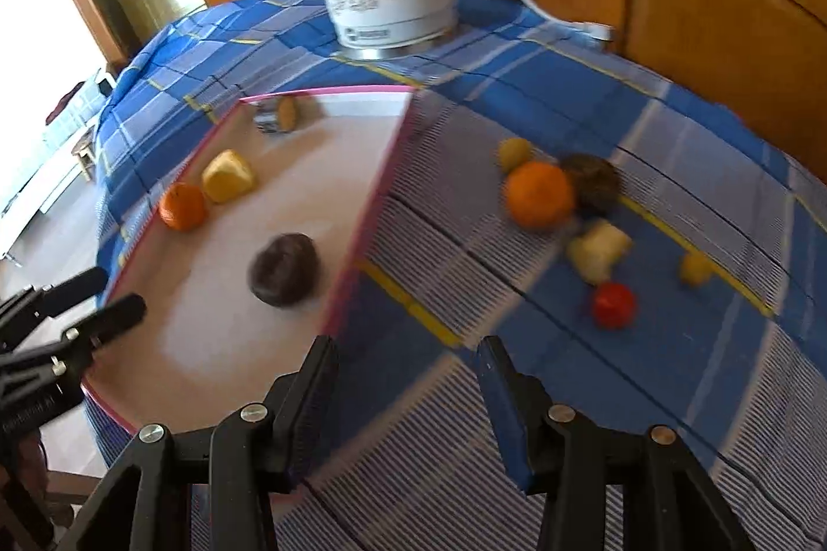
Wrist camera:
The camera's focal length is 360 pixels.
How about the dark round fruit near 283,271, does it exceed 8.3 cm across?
No
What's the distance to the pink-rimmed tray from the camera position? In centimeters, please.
Around 19.9 cm.
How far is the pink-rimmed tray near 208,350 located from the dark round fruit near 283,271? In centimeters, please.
About 7.9 cm, straight-line.
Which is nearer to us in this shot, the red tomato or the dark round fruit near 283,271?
The red tomato.
